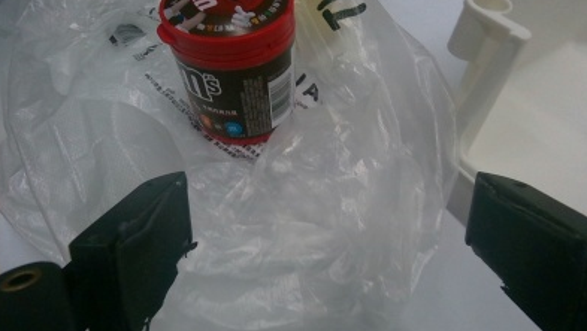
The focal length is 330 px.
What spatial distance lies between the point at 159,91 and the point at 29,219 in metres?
0.11

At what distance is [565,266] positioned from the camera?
0.200 ft

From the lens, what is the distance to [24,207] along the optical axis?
0.460ft

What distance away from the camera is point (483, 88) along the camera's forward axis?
0.14m

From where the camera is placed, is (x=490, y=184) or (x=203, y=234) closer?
(x=490, y=184)

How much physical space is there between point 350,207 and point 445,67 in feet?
0.54

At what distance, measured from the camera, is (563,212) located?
0.07 m

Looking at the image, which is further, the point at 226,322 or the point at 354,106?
the point at 354,106

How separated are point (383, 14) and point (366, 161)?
0.315 feet

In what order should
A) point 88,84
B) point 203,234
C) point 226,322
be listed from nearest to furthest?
1. point 226,322
2. point 203,234
3. point 88,84

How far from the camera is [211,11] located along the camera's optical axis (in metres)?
0.15

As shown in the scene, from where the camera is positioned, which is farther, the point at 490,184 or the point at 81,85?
the point at 81,85

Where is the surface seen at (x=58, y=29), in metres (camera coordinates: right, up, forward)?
(-0.152, 0.089, 0.213)

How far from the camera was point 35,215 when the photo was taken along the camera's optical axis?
13.9 cm

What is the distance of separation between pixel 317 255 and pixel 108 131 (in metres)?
0.10

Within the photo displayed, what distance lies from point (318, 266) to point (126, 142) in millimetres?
96

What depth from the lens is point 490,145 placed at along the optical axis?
0.636ft

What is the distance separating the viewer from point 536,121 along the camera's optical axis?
204mm

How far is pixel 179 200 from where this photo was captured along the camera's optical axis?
0.08 metres

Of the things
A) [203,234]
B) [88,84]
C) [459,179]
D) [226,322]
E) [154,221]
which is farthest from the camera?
[88,84]

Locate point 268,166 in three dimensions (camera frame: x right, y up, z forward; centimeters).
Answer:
(-1.1, 0.0, 14.6)

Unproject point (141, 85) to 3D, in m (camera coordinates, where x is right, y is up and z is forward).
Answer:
(-0.100, 0.052, 0.214)

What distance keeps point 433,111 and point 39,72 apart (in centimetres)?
20.4
